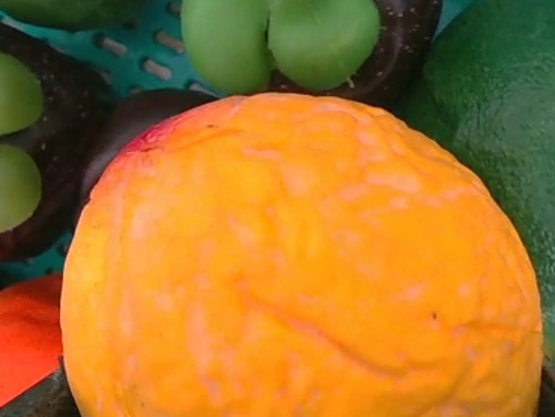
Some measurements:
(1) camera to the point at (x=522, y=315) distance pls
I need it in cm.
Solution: 7.5 cm
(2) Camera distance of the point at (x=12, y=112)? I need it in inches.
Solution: 5.0 in
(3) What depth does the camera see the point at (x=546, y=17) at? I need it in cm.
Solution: 10.6 cm
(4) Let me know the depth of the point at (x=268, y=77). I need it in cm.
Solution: 11.6 cm
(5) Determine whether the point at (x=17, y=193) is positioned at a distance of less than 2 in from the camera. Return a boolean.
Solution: false
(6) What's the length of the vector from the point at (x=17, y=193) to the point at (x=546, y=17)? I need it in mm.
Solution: 110 mm
